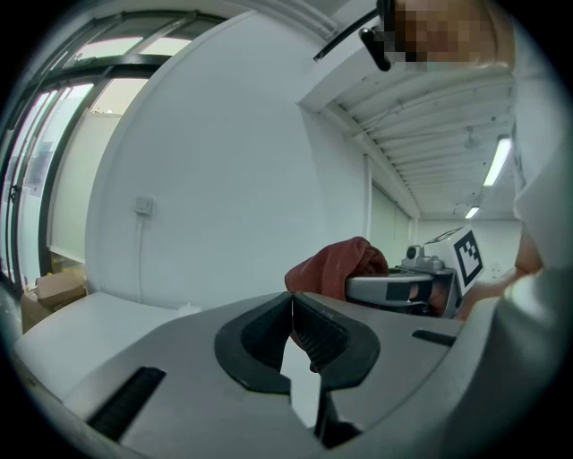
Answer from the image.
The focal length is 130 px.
[request] So which is further, the point at (366, 126) or the point at (411, 251)? Reply in plain English.
[reply] Between the point at (411, 251) and the point at (366, 126), the one that lies farther from the camera is the point at (366, 126).
[request] I'm wondering how far the point at (332, 156) is from the point at (282, 229). Reply in plain English.
[reply] Measured point to point, the point at (282, 229) and the point at (332, 156) are 90.6 centimeters apart.
[request] checking depth order, the point at (361, 167) or the point at (282, 229) nearer the camera? Reply in plain English.
[reply] When the point at (361, 167) and the point at (282, 229) are compared by distance to the camera, the closer is the point at (282, 229).
[request] what depth is the point at (332, 156) at
Reply in plain English.
[reply] From the lens, the point at (332, 156) is about 119.4 centimeters away.
